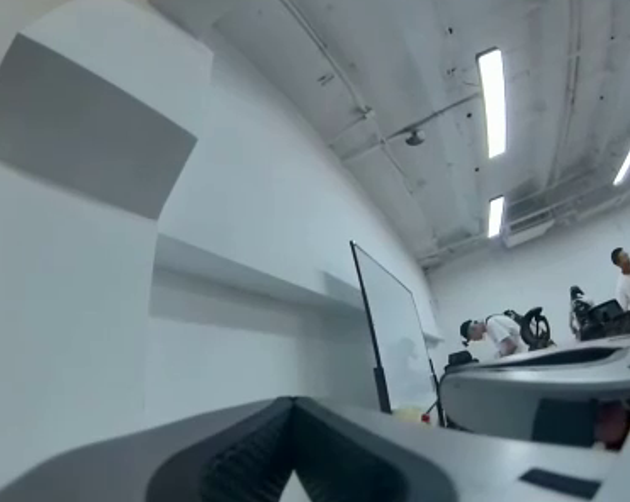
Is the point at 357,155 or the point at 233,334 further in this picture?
the point at 357,155

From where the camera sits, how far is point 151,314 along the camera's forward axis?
57.6 cm

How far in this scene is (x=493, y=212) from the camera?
3.352m

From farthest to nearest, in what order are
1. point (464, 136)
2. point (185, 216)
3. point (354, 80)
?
point (464, 136)
point (354, 80)
point (185, 216)

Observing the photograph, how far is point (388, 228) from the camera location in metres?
3.316

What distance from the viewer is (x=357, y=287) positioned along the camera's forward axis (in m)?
1.457

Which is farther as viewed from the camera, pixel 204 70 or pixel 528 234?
pixel 528 234

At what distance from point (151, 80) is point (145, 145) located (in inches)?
6.02

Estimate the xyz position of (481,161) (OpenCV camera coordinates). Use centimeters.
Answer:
(232.2, -126.7, 320.7)

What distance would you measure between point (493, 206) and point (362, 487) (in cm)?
408.5

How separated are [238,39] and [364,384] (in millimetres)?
2362

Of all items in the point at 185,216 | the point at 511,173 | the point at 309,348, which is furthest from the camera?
the point at 511,173

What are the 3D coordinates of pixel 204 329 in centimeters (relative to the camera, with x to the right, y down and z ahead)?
(-32.7, 23.4, 69.4)

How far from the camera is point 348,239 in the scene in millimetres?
1684

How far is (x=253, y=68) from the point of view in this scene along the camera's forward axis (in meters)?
1.575

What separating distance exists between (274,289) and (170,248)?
0.430m

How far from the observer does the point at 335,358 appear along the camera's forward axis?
1244 mm

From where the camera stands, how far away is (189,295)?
69.6 centimetres

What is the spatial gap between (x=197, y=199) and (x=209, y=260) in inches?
6.99

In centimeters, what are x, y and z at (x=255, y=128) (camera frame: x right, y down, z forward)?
(-28.8, -62.2, 120.3)

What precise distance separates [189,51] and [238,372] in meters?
0.991

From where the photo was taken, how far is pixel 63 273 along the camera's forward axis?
0.980ft
